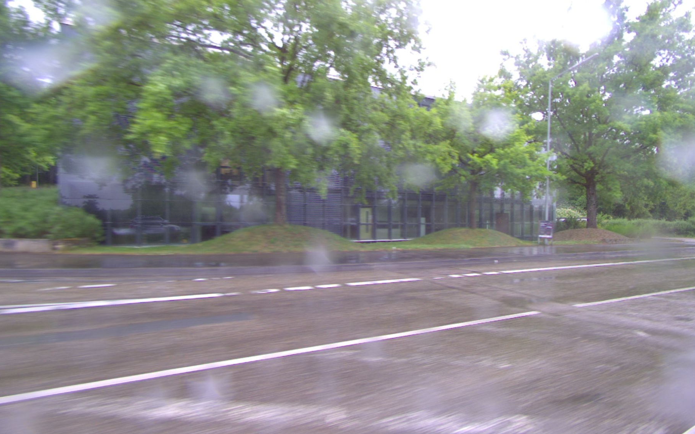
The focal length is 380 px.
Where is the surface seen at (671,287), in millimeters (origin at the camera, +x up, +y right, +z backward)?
(-1488, 7136, -8236)

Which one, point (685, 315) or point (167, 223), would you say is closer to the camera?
point (685, 315)

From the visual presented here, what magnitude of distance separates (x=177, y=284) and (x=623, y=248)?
63.3ft

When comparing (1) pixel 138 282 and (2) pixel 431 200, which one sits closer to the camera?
(1) pixel 138 282

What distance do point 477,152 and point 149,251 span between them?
16.3m

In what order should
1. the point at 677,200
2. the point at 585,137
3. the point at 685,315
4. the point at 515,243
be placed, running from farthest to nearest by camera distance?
1. the point at 677,200
2. the point at 585,137
3. the point at 515,243
4. the point at 685,315

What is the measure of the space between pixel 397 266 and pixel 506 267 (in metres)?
3.08

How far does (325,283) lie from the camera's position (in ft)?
26.5

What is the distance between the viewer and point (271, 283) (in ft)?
26.0

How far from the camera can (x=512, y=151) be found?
17.0 metres

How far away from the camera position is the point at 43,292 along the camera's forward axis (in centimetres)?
663

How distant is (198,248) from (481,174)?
13069 millimetres

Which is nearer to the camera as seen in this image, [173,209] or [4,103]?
[4,103]

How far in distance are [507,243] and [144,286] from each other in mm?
16902

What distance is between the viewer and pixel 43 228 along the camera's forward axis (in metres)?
12.8

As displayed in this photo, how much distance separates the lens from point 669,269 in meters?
11.3

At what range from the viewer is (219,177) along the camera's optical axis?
21.5 m

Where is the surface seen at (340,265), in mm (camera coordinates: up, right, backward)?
(-1296, -200, -10545)

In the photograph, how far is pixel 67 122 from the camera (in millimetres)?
12342

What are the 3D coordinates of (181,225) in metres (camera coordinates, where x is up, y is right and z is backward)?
(-0.44, -9.01, -20.67)

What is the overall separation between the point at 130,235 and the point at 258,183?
7190mm

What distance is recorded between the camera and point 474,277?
29.7 ft

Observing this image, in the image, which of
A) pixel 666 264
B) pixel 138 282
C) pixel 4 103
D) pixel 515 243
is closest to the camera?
pixel 138 282
